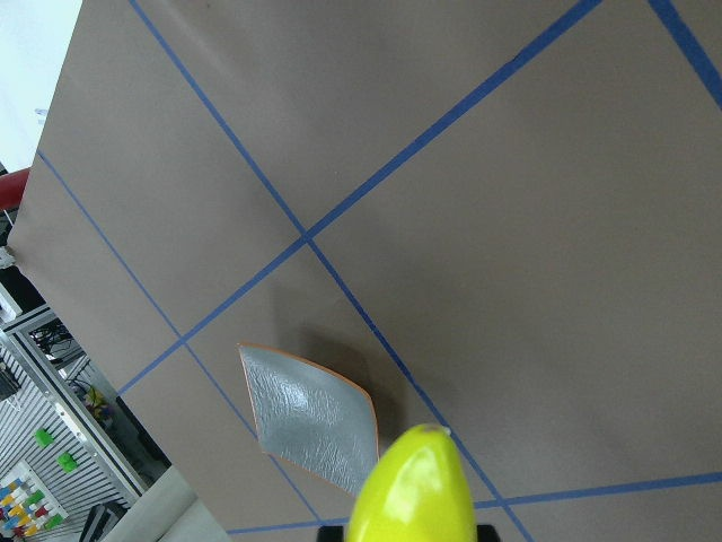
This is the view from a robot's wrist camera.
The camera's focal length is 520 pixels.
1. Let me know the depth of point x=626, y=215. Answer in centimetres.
40.6
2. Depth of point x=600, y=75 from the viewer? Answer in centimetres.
37.3
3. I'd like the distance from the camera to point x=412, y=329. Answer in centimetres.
58.6
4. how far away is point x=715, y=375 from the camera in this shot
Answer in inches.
16.6
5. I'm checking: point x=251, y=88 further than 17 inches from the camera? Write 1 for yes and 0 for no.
1
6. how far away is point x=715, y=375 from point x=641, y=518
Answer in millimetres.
198
